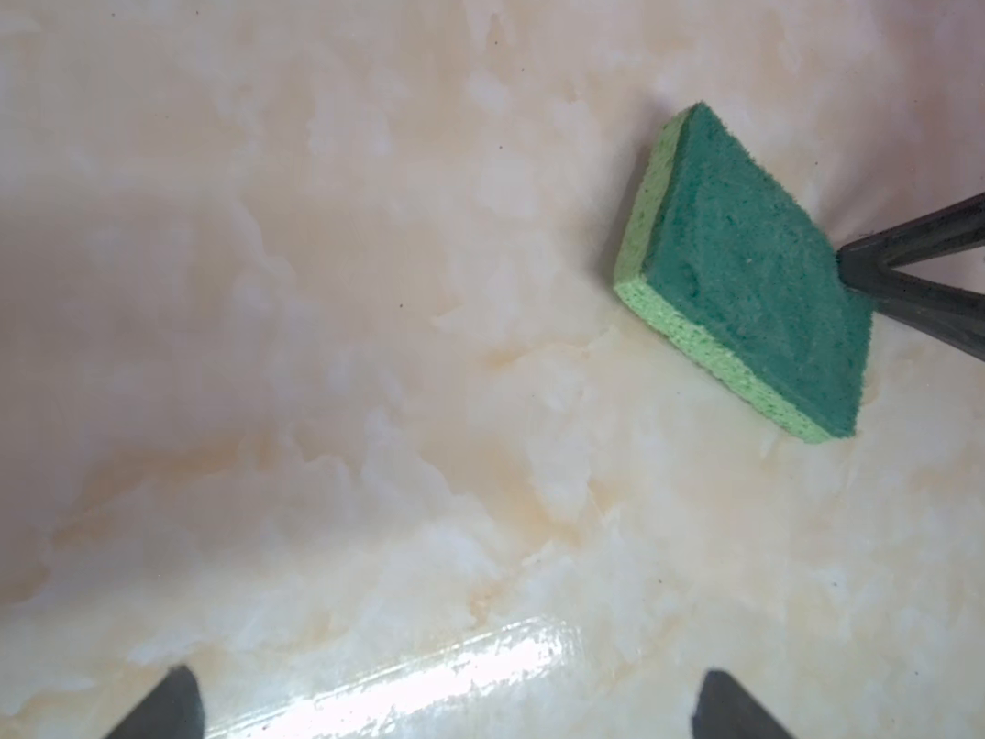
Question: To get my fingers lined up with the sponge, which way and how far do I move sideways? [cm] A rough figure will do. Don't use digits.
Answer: Eleven centimetres to the right

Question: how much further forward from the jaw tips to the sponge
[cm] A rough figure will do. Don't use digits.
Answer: Fifteen centimetres

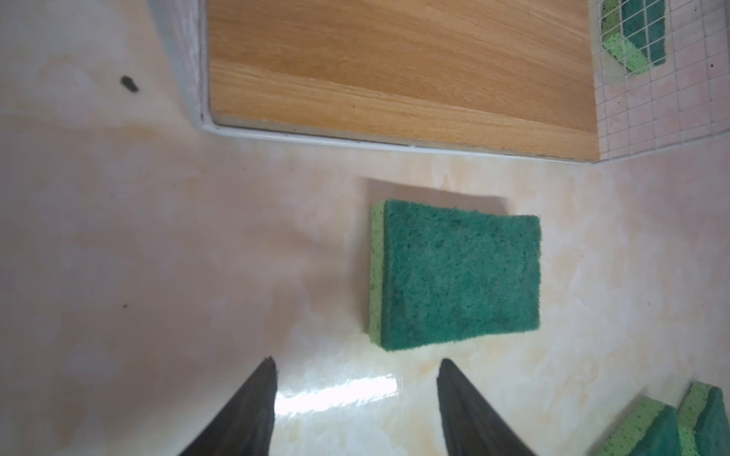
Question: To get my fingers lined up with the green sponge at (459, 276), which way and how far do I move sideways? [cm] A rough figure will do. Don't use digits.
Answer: Six centimetres to the right

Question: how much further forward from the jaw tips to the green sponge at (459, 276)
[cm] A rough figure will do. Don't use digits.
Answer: Five centimetres

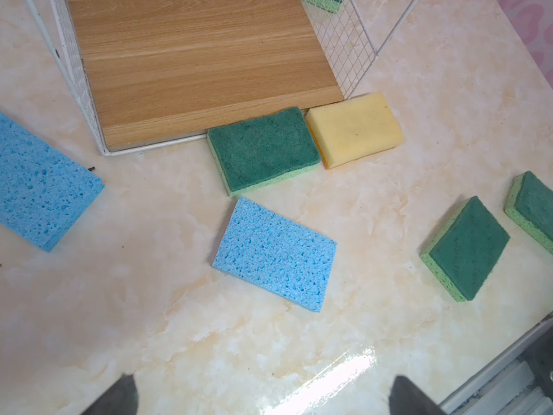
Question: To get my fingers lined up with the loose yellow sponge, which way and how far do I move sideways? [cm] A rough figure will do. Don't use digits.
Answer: Twelve centimetres to the right

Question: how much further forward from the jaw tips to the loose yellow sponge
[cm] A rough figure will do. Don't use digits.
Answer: Thirty centimetres

